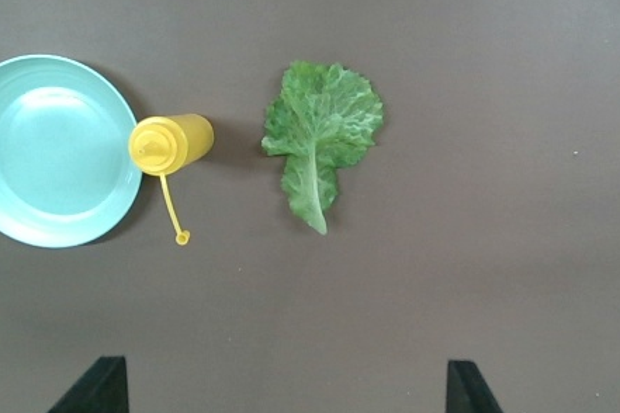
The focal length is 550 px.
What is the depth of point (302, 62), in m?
0.560
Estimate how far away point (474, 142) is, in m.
0.575
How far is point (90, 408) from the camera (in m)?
0.127
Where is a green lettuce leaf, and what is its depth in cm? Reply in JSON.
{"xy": [326, 115], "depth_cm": 55.1}
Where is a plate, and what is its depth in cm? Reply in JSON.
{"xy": [45, 169], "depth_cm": 57.5}
